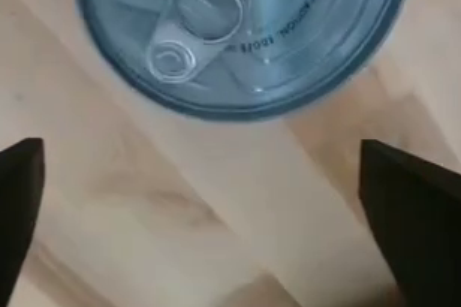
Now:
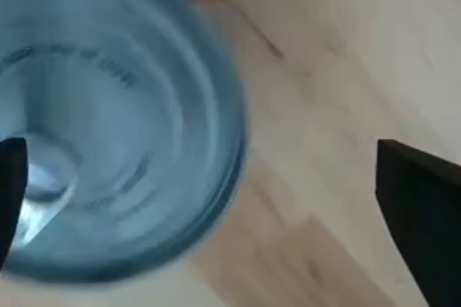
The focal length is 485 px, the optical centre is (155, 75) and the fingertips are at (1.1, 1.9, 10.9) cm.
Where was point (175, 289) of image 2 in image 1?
[274, 154]
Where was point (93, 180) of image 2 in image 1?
[258, 21]
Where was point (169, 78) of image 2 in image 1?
out of view
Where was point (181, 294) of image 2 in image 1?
[277, 156]
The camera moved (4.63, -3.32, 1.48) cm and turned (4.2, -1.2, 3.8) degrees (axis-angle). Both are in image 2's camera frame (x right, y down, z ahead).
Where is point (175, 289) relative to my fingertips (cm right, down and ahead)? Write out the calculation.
Same point in image 1: (274, 154)
Lens distortion: small
With the camera's turn undone = (274, 154) rotated by (-4.2, 1.2, -3.8) degrees = (293, 183)
Parallax in x = 293 - 175 = 118 px
Pixels from centre = 293 - 155 = 138 px
Depth = (focal length * move right - pixels from centre * move ahead) / parallax = (485 * 4.63 - 138 * 1.48) / 118 = (2245.55 - 204.24) / 118 = 2041.31 / 118 = 17.3 cm
Right of the camera = (x - centre x) * depth / focal length = (175 - 155) * 17.3 / 485 = 0.7 cm
Down from the camera = (y - centre y) * depth / focal length = (289 - 75) * 17.3 / 485 = 7.6 cm
Offset = (right, down, depth) - fingertips = (0.7, 7.6, 17.3) - (1.1, 1.9, 10.9) = (-0.4, 5.7, 6.4) cm
Between the fingers? no
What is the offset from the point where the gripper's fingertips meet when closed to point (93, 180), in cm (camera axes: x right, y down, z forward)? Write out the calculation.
Same point in image 1: (258, 21)
Lens distortion: small
With the camera's turn undone = (258, 21) rotated by (-4.2, 1.2, -3.8) degrees = (265, 50)
Parallax in x = 265 - 93 = 172 px
Pixels from centre = 265 - 155 = 110 px
Depth = (focal length * move right - pixels from centre * move ahead) / parallax = (485 * 4.63 - 110 * 1.48) / 172 = (2245.55 - 162.8) / 172 = 2082.75 / 172 = 12.1 cm
Right of the camera = (x - centre x) * depth / focal length = (93 - 155) * 12.1 / 485 = -1.5 cm
Down from the camera = (y - centre y) * depth / focal length = (180 - 75) * 12.1 / 485 = 2.6 cm
Offset = (right, down, depth) - fingertips = (-1.5, 2.6, 12.1) - (1.1, 1.9, 10.9) = (-2.6, 0.7, 1.2) cm
Between the fingers? maybe
